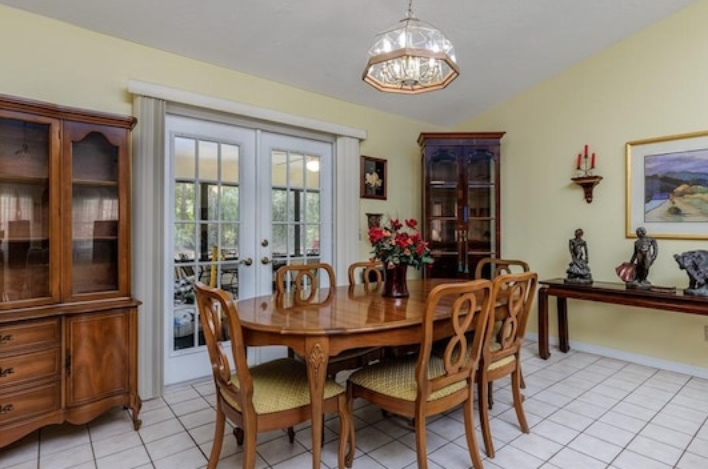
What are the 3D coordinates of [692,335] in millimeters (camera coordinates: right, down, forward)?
(2737, 812, 3053)

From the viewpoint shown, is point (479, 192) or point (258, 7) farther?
point (479, 192)

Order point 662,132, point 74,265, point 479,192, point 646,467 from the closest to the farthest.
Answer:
point 646,467 → point 74,265 → point 662,132 → point 479,192

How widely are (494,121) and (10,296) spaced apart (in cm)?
431

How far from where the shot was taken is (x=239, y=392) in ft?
5.53

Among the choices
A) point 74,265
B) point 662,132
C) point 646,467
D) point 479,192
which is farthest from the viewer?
point 479,192

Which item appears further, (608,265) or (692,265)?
(608,265)

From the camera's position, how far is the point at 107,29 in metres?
2.60

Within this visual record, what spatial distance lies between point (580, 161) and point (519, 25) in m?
1.46

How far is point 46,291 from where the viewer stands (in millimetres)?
2279

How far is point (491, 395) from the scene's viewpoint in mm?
2698

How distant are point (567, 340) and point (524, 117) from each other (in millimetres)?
2309

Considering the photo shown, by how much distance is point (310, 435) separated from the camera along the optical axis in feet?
7.70

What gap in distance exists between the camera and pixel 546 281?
3.58 m

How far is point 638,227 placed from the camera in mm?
3316

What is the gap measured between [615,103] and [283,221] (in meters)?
3.18

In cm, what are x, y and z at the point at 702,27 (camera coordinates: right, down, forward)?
(275, -163, 291)

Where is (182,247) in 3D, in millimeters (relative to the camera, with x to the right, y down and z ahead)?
(-1285, 92, 3079)

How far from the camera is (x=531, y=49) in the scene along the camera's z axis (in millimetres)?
3332

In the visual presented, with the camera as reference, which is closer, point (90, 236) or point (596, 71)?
point (90, 236)

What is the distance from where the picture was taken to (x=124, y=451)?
7.25 ft

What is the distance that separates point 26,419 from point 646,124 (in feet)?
15.5

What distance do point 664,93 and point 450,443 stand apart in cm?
326
